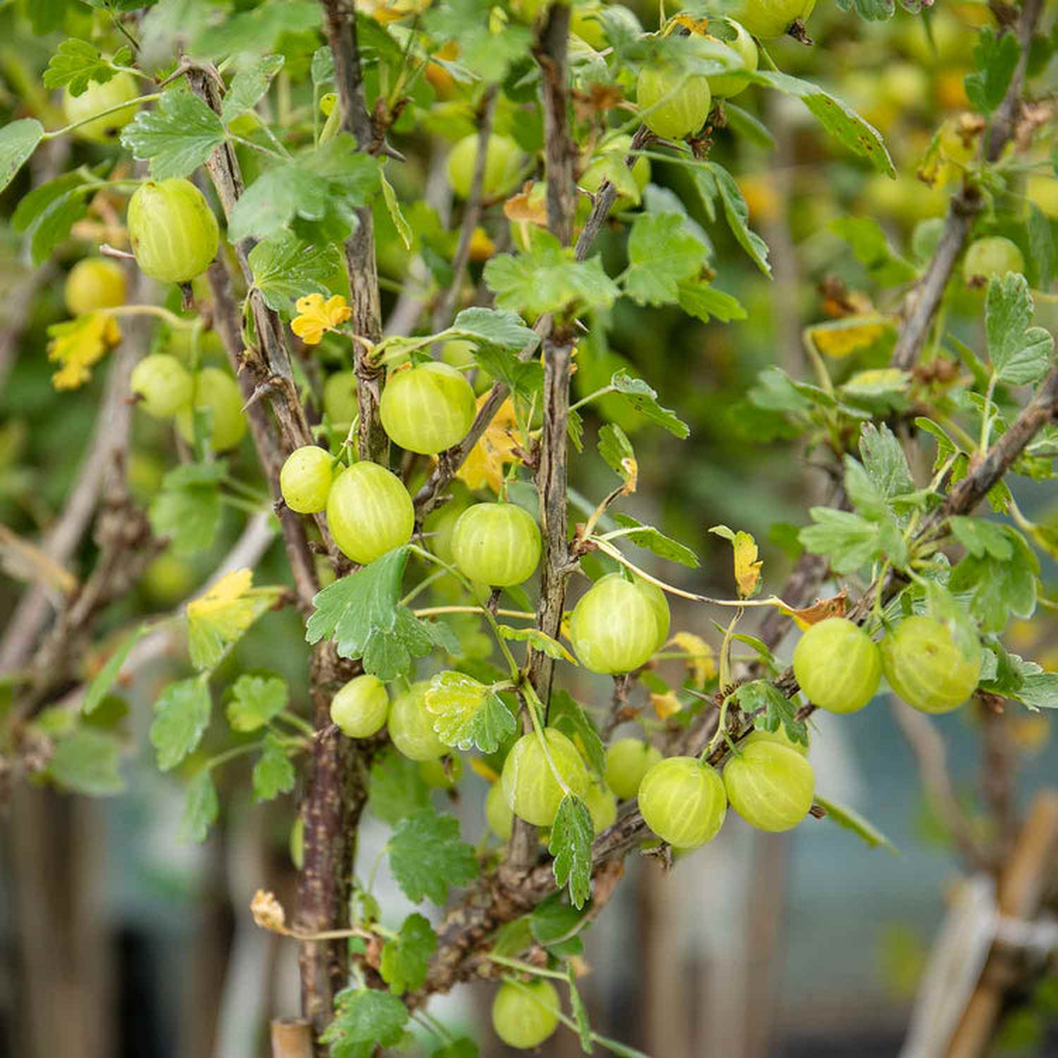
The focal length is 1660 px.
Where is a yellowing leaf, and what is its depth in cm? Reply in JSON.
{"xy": [493, 450], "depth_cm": 40.7}
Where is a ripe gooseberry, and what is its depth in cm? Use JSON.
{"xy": [928, 666], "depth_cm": 35.8}
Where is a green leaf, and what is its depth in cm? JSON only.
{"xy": [306, 189], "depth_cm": 34.8}
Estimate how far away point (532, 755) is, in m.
0.388
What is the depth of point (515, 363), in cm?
37.4
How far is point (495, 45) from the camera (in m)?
0.335
